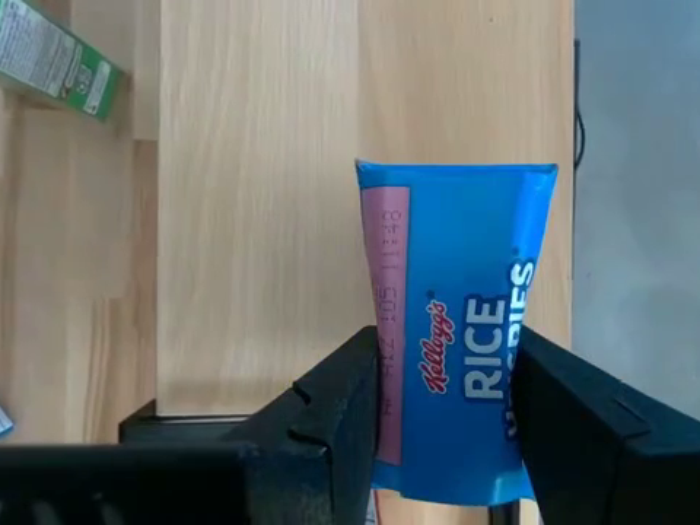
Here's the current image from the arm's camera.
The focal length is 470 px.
(1) Distance of the spot at (x=89, y=372) from the lens, in inches?
Solution: 14.5
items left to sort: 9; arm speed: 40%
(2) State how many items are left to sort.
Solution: 9 items
(3) How much distance separates the camera from the spot at (x=613, y=305), in inches?
Solution: 48.4
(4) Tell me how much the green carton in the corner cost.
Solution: Can't tell from the photo.
(5) Checking: how far is the spot at (x=276, y=113) from my camera right now, in inches?
Solution: 8.7
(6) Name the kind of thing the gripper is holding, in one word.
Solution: Box
(7) Which one is more in the foreground, the spot at (x=617, y=107) or the blue box at (x=460, y=328)?
Solution: blue box at (x=460, y=328)
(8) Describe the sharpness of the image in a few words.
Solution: Slightly soft, but mostly clear.
